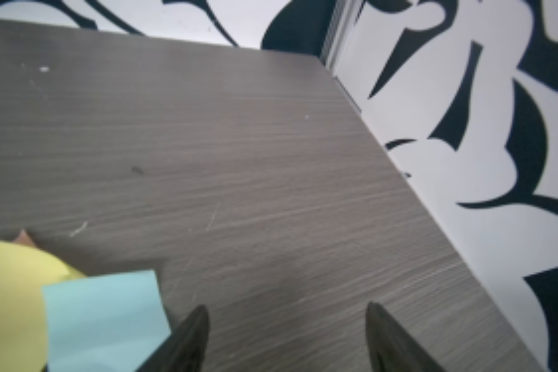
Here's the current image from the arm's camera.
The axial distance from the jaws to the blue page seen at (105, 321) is 21 millimetres.
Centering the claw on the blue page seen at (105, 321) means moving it 117 millimetres left and 39 millimetres down.
